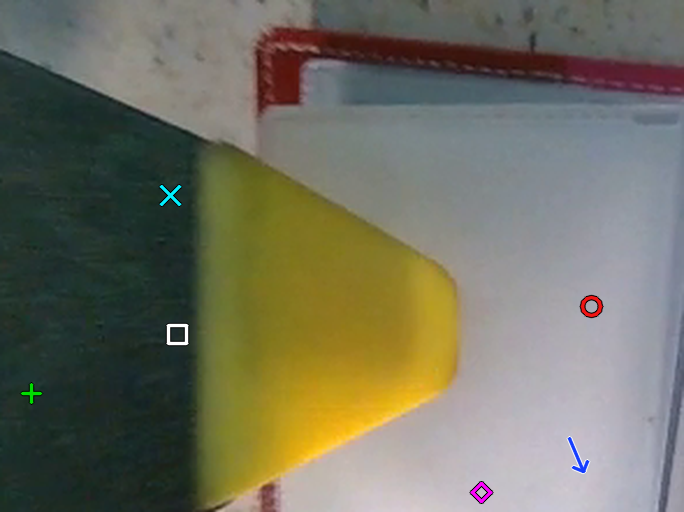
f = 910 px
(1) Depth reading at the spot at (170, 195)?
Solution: 0.088 meters.
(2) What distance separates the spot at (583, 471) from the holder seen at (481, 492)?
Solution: 0.019 meters.
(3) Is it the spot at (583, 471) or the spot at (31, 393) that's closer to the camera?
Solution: The spot at (31, 393).
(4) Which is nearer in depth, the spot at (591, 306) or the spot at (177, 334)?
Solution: The spot at (177, 334).
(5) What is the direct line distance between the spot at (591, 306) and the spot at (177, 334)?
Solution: 0.066 meters.
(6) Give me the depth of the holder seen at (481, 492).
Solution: 0.146 meters.
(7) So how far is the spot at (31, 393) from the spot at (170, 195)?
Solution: 0.022 meters.
